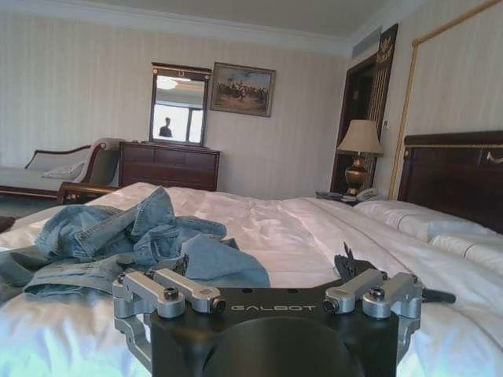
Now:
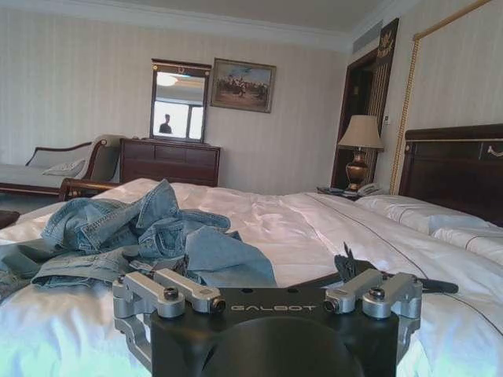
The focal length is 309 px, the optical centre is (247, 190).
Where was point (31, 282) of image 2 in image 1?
[24, 290]
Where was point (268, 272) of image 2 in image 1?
[264, 281]
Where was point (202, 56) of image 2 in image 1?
[202, 60]
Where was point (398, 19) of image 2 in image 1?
[397, 25]
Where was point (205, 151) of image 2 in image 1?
[205, 154]
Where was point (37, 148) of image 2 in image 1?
[36, 151]
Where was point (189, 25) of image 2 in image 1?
[189, 29]
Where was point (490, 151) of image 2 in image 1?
[488, 157]
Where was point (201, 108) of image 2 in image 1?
[201, 112]
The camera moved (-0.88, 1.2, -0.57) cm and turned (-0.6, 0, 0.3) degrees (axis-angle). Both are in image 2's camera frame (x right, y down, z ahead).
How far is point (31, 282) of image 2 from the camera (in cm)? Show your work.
Match in image 1: (24, 290)
Lens distortion: small
With the camera's turn undone = (24, 290) rotated by (0.6, 0, -0.3) degrees = (25, 288)
Shift in x = 25 - 31 = -6 px, too small to triangulate
Estimated depth ≈ 64.3 cm
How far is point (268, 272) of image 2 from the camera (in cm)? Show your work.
Match in image 1: (264, 281)
Lens distortion: small
With the camera's turn undone = (264, 281) rotated by (0.6, 0, -0.3) degrees = (264, 277)
Shift in y = 277 - 272 = 5 px, too small to triangulate
Estimated depth ≈ 78.3 cm
